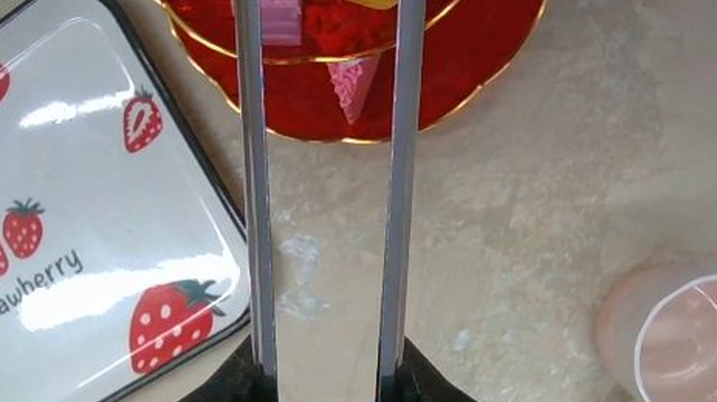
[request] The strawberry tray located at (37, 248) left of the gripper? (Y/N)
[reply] Y.
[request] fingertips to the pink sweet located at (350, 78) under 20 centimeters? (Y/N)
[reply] N.
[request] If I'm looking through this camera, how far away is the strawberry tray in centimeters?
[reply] Approx. 44.1 centimeters.
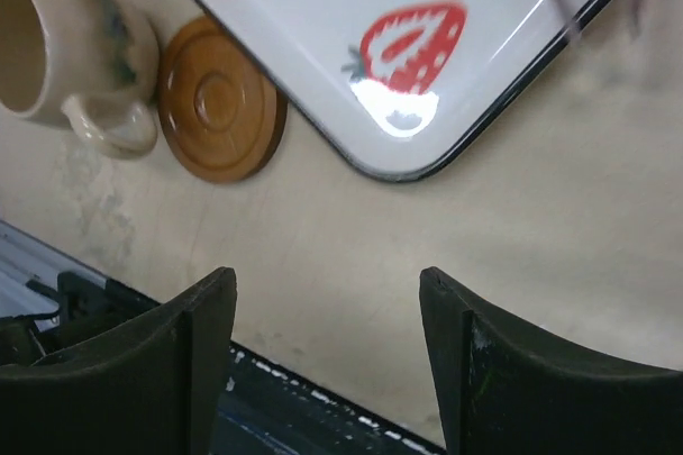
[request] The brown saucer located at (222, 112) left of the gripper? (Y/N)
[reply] Y.
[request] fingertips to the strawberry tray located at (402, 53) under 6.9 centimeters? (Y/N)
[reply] N.
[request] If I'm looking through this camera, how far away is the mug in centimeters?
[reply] Approx. 25.3 centimeters.
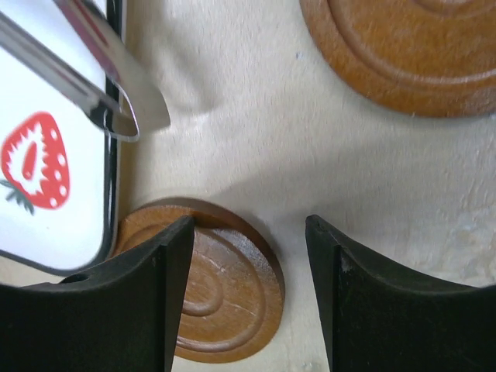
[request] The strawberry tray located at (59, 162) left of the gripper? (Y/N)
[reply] Y.
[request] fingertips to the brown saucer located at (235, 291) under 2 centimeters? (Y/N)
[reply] N.
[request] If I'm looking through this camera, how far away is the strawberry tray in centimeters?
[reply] Approx. 14.4 centimeters.
